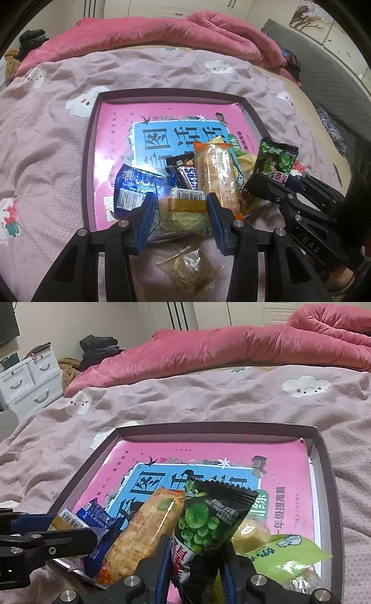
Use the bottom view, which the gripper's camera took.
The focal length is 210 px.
The rolled pink quilt at (268,343) is how far from the camera?
(A) 115.2 cm
(B) 55.6 cm
Answer:
B
is the spot at (210,448) more distant from the lens than the dark green-pea packet at (209,523)
(A) Yes
(B) No
Answer:
A
What's the 3D distance the dark green-pea packet at (209,523) to the rolled pink quilt at (268,343)?
(A) 43.1 cm
(B) 64.7 cm
Answer:
B
the depth at the spot at (204,572)?
(A) 2.2 cm
(B) 4.3 cm
(C) 8.5 cm
Answer:
C
